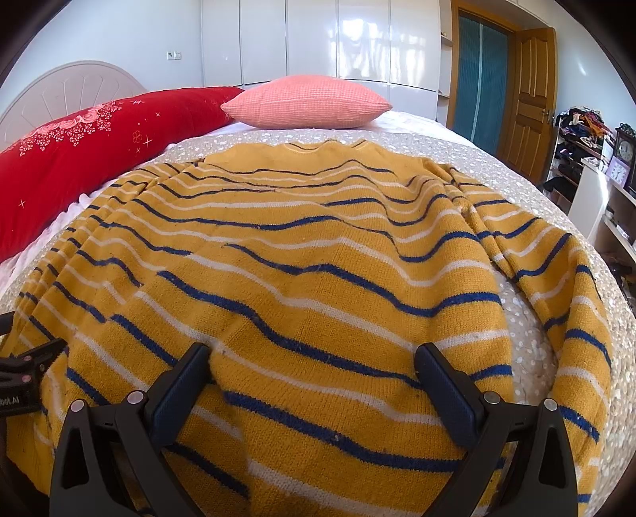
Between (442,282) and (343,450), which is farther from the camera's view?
(442,282)

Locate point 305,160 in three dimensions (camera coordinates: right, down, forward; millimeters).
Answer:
(-11, -152, 304)

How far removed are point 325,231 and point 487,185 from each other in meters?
0.309

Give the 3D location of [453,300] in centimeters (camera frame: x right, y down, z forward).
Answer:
(7.1, 1.4, 11.0)

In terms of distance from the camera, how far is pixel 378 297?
4.71 inches

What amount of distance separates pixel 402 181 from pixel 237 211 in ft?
0.566

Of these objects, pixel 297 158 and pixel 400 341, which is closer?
pixel 400 341

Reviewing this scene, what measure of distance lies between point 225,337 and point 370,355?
0.064 metres

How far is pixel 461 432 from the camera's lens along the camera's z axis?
0.058 meters

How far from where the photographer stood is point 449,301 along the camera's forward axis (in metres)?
0.111

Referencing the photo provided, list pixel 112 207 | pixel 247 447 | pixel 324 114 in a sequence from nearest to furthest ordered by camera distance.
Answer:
pixel 247 447
pixel 112 207
pixel 324 114

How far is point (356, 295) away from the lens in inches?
4.64

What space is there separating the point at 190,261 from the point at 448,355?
14.7 centimetres

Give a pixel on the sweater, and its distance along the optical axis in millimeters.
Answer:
[301,271], 133 millimeters

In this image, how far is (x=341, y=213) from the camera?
0.558 feet

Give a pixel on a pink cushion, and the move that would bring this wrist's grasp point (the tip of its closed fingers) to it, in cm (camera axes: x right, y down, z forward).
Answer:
(306,101), offset (-1.9, -44.7, 35.0)

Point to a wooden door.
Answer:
[528, 99]

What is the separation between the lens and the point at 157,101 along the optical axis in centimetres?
44.7

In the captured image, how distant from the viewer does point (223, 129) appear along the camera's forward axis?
752 millimetres

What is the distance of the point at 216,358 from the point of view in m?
0.094
